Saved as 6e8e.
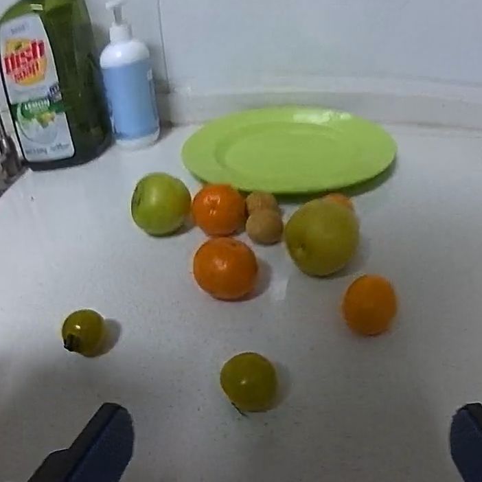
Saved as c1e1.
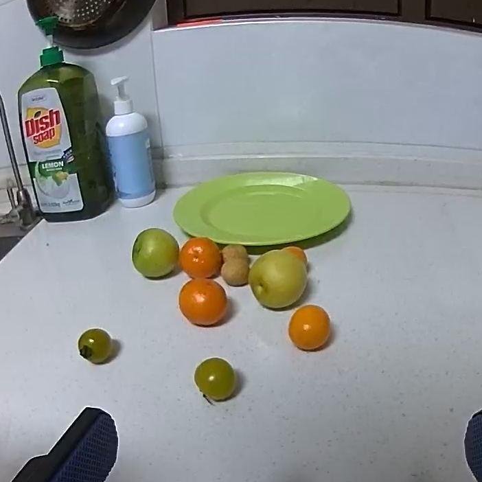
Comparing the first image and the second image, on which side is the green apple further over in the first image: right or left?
right

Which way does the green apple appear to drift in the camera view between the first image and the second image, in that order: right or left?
left

